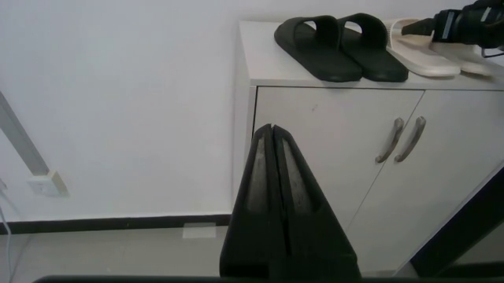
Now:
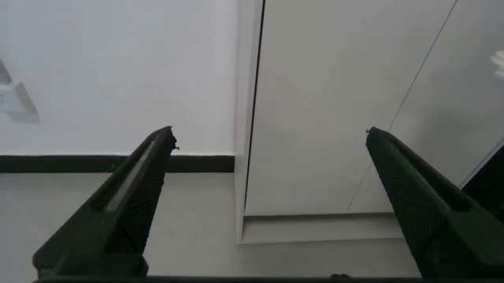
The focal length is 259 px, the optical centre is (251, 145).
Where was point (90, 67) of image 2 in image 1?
[112, 161]
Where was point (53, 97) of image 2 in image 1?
[81, 181]
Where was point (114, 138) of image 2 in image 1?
[130, 205]
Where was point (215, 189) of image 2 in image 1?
[214, 242]
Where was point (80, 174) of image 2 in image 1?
[101, 230]
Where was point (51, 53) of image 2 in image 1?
[81, 153]
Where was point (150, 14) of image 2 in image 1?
[162, 127]
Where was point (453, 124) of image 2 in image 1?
[390, 230]
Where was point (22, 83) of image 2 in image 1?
[57, 172]
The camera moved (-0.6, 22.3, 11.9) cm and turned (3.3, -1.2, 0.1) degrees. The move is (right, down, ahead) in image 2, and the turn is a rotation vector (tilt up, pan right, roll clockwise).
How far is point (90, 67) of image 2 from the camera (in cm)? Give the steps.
In image 1: (112, 161)
Lens distortion: small
Without the rotation = (112, 161) rotated by (-3.3, 1.2, -0.1) degrees = (118, 176)
Shift in y = 176 - 67 = 109 px
Pixels from centre = 176 - 145 = 31 px
Depth = (focal length × move down - pixels from centre × move ahead) / shift = (259 × 22.3 - 31 × 11.9) / 109 = (5775.7 - 368.9) / 109 = 5406.8 / 109 = 49.6 cm
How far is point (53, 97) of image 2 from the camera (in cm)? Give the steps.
In image 1: (81, 181)
Lens distortion: small
Without the rotation = (81, 181) rotated by (-3.3, 1.2, -0.1) degrees = (87, 196)
Shift in y = 196 - 97 = 99 px
Pixels from centre = 196 - 145 = 51 px
Depth = (focal length × move down - pixels from centre × move ahead) / shift = (259 × 22.3 - 51 × 11.9) / 99 = (5775.7 - 606.9) / 99 = 5168.8 / 99 = 52.2 cm
